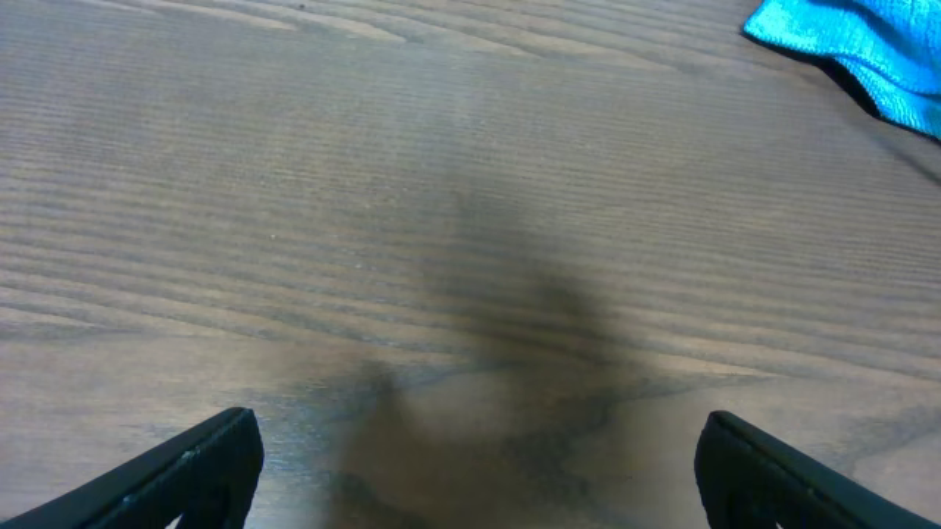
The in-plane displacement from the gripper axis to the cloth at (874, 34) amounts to 23.5 cm to the right and 7.2 cm up.
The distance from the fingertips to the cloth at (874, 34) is 34.3 cm.
